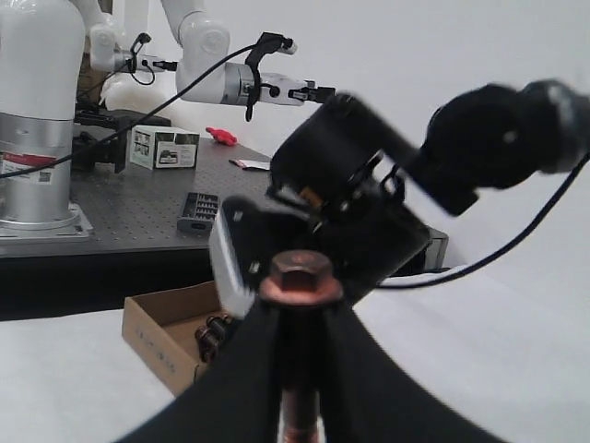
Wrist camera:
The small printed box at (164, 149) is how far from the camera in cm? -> 111.0
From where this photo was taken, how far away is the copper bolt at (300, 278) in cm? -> 10.4
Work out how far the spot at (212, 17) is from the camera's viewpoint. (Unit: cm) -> 75.6
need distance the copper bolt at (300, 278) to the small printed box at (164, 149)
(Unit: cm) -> 106.6
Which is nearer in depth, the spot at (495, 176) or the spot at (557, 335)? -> spot at (495, 176)
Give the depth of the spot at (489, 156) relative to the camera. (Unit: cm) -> 26.1
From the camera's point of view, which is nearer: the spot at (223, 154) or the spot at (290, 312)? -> spot at (290, 312)
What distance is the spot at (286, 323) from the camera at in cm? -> 10.3
